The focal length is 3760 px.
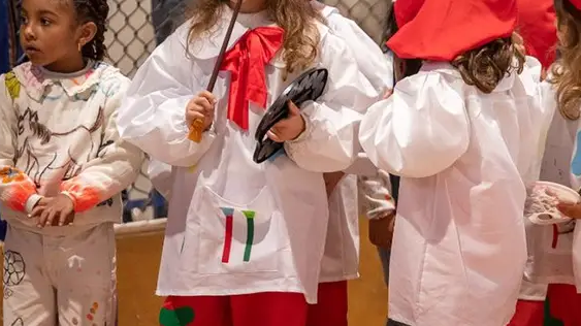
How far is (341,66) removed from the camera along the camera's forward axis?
9256 mm

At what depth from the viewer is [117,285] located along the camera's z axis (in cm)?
1157

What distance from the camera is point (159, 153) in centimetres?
911

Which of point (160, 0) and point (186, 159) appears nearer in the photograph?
point (186, 159)

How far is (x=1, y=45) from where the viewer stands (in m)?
11.2

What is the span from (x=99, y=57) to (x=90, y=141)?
427 millimetres

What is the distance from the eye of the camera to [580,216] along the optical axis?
926cm

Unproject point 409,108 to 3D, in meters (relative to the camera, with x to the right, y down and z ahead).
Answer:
(0.28, -0.13, 8.78)

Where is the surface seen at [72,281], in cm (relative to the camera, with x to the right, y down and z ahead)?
(-55, 30, 949)

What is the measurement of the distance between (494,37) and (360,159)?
0.74 m

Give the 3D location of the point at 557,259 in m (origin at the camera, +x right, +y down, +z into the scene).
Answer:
(0.68, 0.25, 9.61)

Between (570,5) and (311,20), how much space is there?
701 millimetres

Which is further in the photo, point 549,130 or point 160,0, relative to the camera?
point 160,0

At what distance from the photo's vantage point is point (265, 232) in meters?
9.09

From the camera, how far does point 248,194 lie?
9.10 meters

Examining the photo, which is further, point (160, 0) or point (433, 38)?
point (160, 0)

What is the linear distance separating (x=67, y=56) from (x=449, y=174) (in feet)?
4.08

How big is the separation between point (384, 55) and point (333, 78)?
0.59m

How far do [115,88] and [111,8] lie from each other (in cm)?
306

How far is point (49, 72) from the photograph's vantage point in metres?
9.61

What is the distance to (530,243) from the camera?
9599mm
